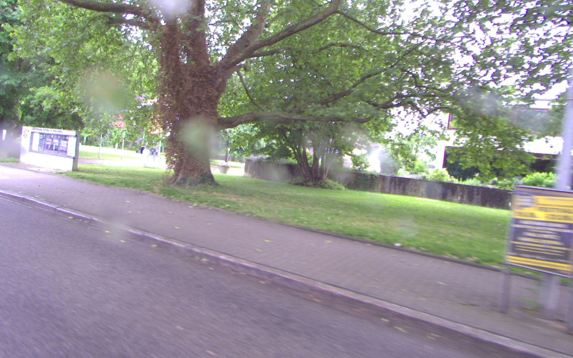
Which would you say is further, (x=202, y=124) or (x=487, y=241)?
(x=202, y=124)

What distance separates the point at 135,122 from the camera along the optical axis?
65.0 feet

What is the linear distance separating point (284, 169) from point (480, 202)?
1424 centimetres

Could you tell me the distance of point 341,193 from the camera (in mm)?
20522

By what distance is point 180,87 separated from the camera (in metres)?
11.6

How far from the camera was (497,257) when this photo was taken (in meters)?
6.71

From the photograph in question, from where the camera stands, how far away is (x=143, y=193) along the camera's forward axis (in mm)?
11377

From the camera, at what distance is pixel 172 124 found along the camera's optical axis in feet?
39.9

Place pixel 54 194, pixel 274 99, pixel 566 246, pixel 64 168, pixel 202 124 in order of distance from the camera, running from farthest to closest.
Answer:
pixel 274 99, pixel 64 168, pixel 202 124, pixel 54 194, pixel 566 246

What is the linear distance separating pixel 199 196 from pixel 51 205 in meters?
3.90

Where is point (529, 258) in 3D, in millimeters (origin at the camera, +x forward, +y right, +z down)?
(4103, 2833, 892)

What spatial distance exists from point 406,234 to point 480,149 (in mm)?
11929

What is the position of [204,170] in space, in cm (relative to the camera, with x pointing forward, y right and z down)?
(1313, -305, -30)

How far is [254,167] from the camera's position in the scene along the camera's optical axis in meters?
29.8

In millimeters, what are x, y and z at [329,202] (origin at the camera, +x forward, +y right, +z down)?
(14905, 1827, 935)

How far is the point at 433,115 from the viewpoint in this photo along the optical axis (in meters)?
17.0

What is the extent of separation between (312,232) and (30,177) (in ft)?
38.0

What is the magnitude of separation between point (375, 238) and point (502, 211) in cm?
1483

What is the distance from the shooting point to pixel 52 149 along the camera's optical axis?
16.7 metres

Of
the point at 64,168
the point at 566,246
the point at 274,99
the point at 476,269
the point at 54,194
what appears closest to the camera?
the point at 566,246

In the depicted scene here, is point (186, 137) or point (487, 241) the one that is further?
point (186, 137)

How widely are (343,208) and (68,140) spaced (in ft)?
41.4

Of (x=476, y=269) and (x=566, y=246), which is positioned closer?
(x=566, y=246)
